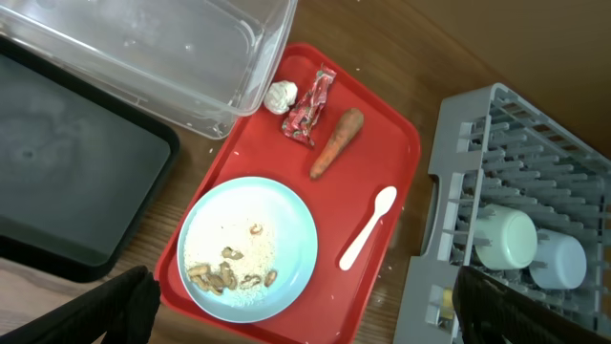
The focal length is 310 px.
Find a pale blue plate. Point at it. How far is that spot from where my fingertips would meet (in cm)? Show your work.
Where the fingertips would meet: at (303, 282), depth ~ 9.5 cm
Pale blue plate: at (284, 208), depth ~ 43.4 cm
Forward = object depth - fingertip depth = 43.4 - 9.5 = 33.9 cm
Right of the fingertips ~ -2.9 cm
Down from the fingertips ~ 1.7 cm
Straight-line distance = sqrt(forward**2 + right**2 + down**2) = sqrt(33.9**2 + (-2.9)**2 + 1.7**2) = 34.1 cm
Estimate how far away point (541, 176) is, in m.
0.638
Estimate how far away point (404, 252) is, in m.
0.528
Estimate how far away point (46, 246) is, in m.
0.328
